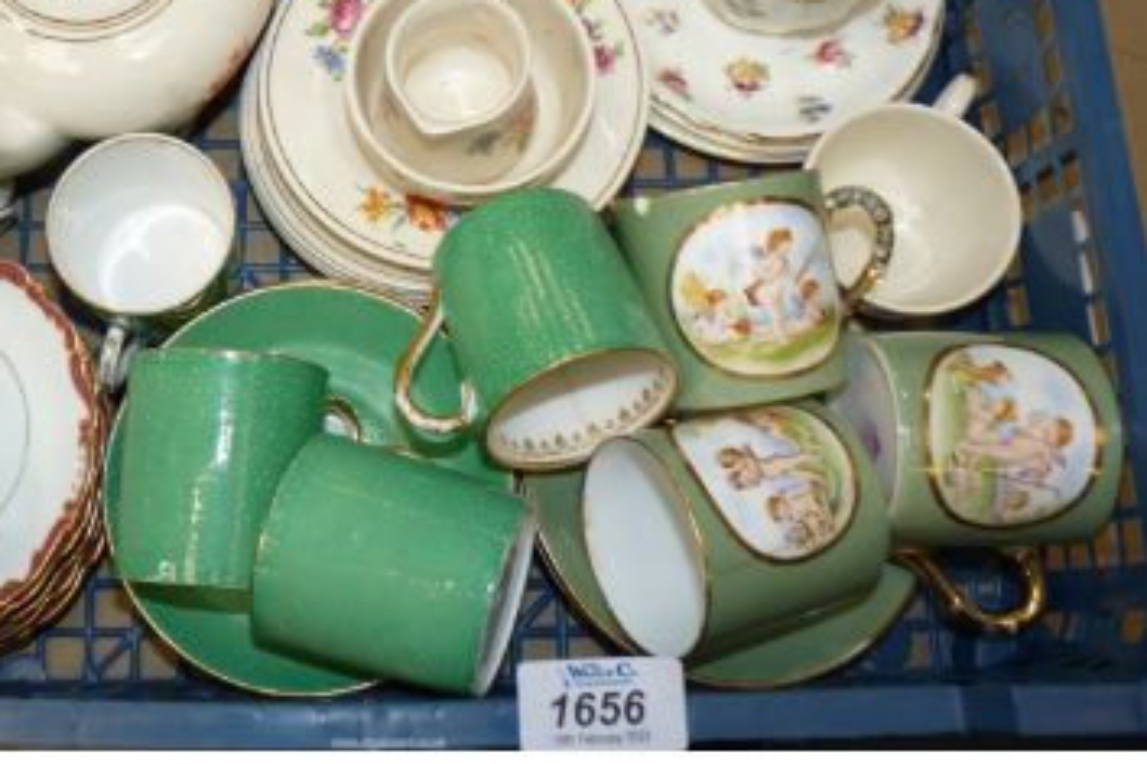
As far as I can tell, the saucer seen at x=8, y=443 is 72.4 centimetres from the camera.
The ceramic plate seen at x=359, y=398 lies at a distance from the green cup with gold rim seen at x=732, y=528 of about 15.8 centimetres.
Measured across, the green cup with gold rim seen at x=732, y=528 comes to 7.2 centimetres.
To fit around the ceramic plate seen at x=359, y=398, the fingers should spread 13.8 centimetres.
As far as I can tell, the green cup with gold rim seen at x=732, y=528 is 65.0 centimetres from the camera.
